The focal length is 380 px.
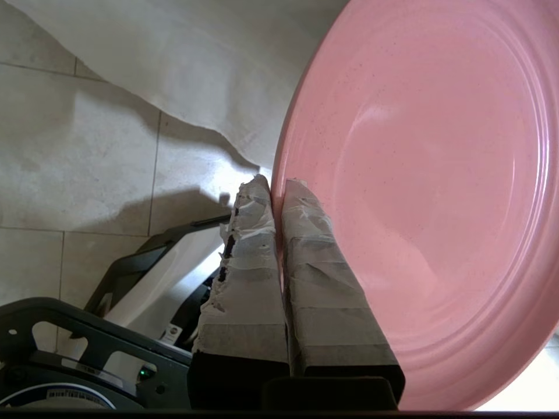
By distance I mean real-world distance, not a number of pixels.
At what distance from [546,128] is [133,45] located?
406mm

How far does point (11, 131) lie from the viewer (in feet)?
2.371

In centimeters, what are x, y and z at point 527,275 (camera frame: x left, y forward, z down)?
(-13.1, 21.3, 3.5)

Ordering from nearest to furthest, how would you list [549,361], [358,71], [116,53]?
[358,71]
[116,53]
[549,361]

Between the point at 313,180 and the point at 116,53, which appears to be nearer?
the point at 313,180

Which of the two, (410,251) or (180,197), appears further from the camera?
(180,197)

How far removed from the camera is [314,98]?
0.144 m

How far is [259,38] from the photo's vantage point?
1.490 ft

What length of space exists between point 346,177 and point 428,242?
60 mm

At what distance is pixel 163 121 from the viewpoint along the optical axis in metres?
0.835

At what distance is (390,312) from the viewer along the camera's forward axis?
7.46 inches

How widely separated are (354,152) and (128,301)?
593 millimetres

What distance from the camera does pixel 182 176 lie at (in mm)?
872

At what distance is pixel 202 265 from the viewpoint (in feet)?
2.166

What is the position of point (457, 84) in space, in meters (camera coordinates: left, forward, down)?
(-0.081, 0.181, -0.057)

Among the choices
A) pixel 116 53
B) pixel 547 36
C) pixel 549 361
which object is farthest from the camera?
pixel 549 361

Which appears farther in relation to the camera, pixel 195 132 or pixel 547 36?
pixel 195 132

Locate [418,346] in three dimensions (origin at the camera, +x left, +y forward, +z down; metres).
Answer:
(-0.069, 0.196, 0.069)

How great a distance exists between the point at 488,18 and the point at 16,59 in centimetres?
84.2

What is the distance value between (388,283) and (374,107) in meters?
0.083

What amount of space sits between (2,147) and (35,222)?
166mm

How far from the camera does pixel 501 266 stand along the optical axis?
21.3 cm

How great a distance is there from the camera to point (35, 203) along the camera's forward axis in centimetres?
76.0
